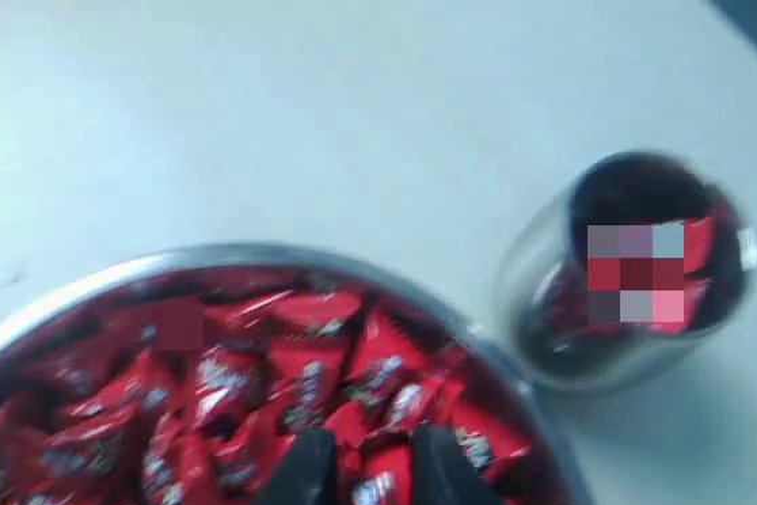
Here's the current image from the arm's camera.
### how wide the small steel cup is? No need to be exact.
about 9 centimeters

### What's the range from the camera to the small steel cup? No need to be exact.
about 23 centimeters

